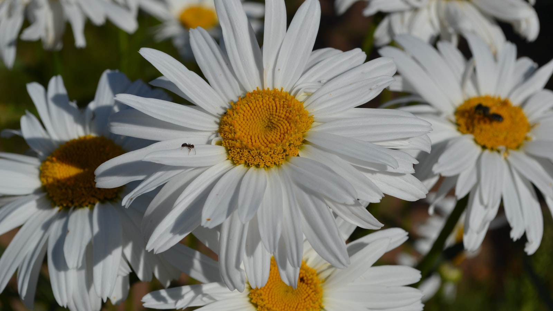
- the daisy flower seen at (315, 284) camera distance: 0.223 metres
- spatial distance the curved white petal seen at (105, 247) to the flower disc floret seen at (264, 127): 0.057 metres
- closest between the white daisy petal seen at (376, 128) and the spot at (91, 2): The white daisy petal seen at (376, 128)
- distance between the daisy flower seen at (315, 284) and the white daisy petal seen at (376, 128): 0.054 metres
- the curved white petal seen at (105, 247) depth: 0.212 metres
- direct distance the spot at (91, 2)–the spot at (106, 219): 0.128 metres
